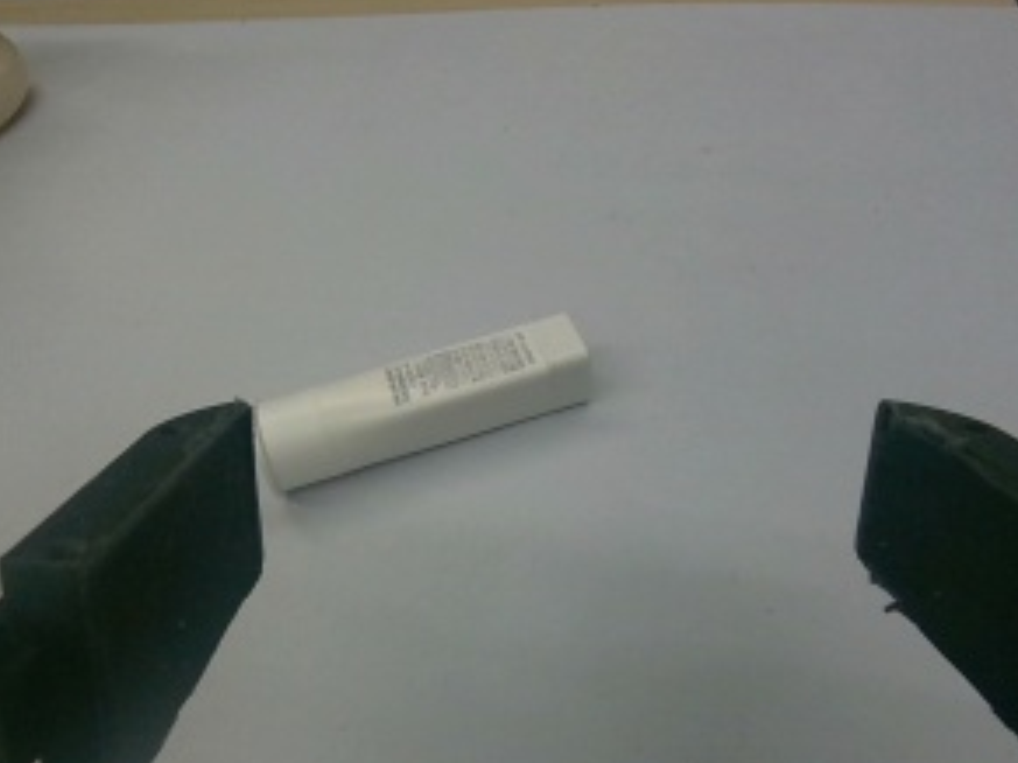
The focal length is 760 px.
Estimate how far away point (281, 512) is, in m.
0.201
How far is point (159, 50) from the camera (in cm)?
41.4
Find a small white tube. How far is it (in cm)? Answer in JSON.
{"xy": [432, 397], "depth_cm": 19.2}
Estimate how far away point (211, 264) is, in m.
0.278
